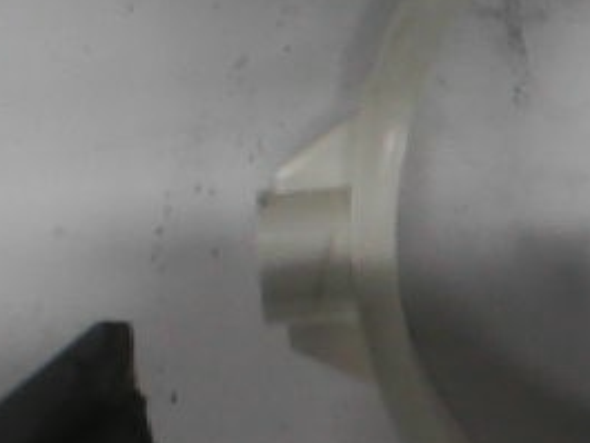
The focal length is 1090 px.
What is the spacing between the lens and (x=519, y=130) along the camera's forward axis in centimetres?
15.1

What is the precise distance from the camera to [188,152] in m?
0.154

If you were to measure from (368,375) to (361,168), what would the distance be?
0.095 feet

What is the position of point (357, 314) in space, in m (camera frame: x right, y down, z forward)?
(0.008, 0.013, 0.148)

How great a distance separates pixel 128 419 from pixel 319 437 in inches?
2.00

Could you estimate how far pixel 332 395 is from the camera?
6.24 inches

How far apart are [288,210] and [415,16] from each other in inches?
1.26

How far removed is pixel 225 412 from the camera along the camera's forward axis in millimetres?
160

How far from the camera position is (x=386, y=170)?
15.0 cm

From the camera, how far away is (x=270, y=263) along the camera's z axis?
15.0cm

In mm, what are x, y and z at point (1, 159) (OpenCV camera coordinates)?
(-40, -9, 155)

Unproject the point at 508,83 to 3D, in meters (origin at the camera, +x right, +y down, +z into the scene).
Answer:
(0.030, -0.019, 0.150)

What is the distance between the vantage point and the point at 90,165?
155 mm

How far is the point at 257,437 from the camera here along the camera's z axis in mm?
160

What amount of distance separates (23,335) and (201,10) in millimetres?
52

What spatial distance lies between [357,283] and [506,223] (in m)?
0.024

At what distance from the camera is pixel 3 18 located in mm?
152
